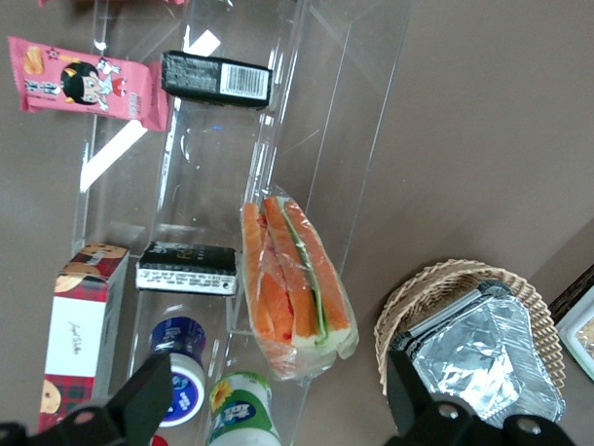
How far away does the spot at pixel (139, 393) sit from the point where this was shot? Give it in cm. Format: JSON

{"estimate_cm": 11.2}

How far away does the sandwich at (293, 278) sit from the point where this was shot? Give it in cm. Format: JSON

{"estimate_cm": 21.5}

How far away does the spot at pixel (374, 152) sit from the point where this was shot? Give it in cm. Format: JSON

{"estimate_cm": 43.6}

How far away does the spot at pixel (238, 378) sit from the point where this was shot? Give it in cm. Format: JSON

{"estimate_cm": 30.1}

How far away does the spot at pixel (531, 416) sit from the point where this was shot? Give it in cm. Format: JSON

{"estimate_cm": 9.0}

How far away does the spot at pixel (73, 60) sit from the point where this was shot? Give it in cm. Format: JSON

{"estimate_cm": 30.9}

